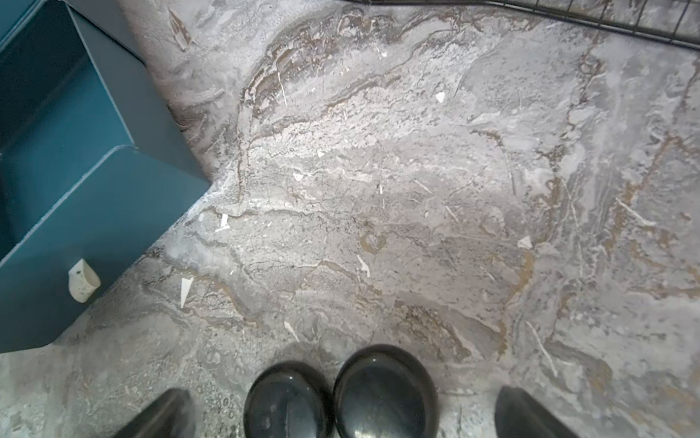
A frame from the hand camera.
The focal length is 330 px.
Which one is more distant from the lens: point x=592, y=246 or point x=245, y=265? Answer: point x=245, y=265
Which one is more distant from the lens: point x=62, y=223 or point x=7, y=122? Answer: point x=7, y=122
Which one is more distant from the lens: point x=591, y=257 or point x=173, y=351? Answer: point x=173, y=351
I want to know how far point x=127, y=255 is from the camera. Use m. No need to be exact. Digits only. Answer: 0.24
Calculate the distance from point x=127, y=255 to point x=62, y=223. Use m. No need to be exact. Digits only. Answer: 0.05
